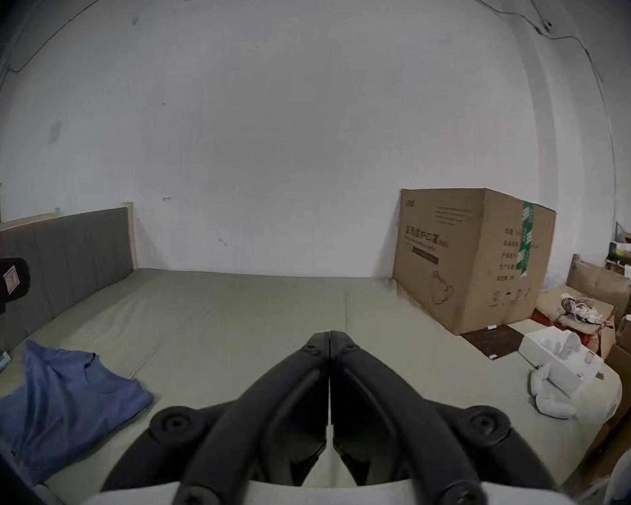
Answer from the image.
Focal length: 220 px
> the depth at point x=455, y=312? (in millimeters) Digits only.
640
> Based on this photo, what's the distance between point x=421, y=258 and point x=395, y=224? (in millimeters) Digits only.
300
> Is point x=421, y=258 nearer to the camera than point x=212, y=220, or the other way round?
point x=421, y=258
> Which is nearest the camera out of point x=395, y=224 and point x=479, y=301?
point x=479, y=301
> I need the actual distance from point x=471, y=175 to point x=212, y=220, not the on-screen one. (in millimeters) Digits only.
1485
